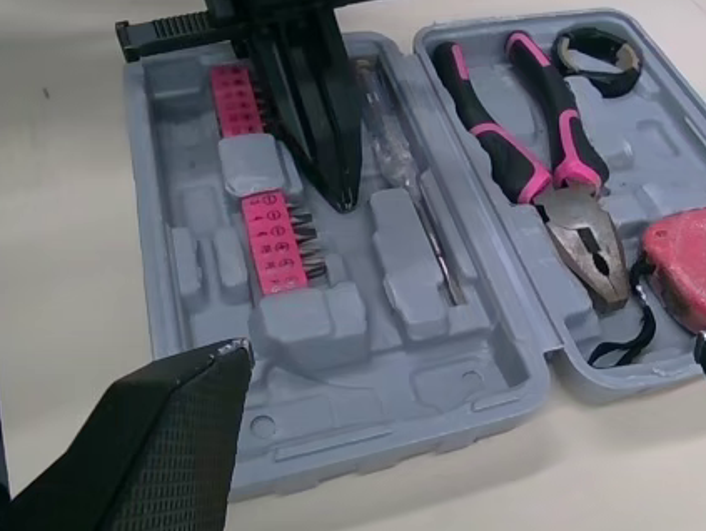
How far back from pixel (543, 281) is pixel (539, 50) along the optical axis? A rough figure will do.
Answer:
About 7 cm.
Which one is more distant from the lens: pixel (237, 146) or the tool case located at (426, 403)?
Answer:
Pixel (237, 146).
distance the tool case located at (426, 403) and pixel (237, 146)
A rough figure will do.
Answer:
About 13 cm.
Depth estimate for pixel (62, 353), please. A rough figure will do.
Answer:
About 23 cm.
How much distance lies between pixel (543, 281) and pixel (539, 50), point to point? A rough figure will do.
Answer:
About 13 cm.
